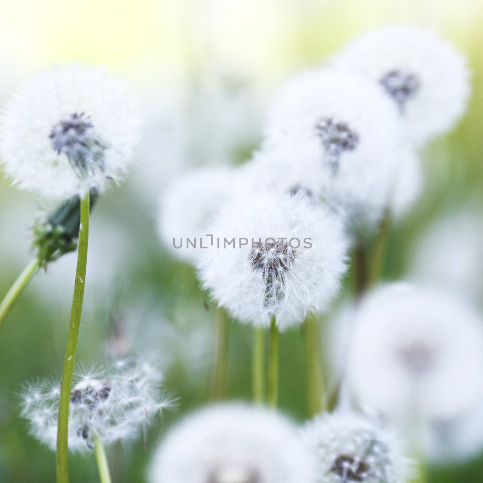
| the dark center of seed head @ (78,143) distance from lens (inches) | 8.0 |
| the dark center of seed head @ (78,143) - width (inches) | 0.5 |
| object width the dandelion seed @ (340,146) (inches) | 1.8 |
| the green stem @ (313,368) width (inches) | 0.2 |
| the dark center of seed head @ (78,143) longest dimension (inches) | 0.7 |
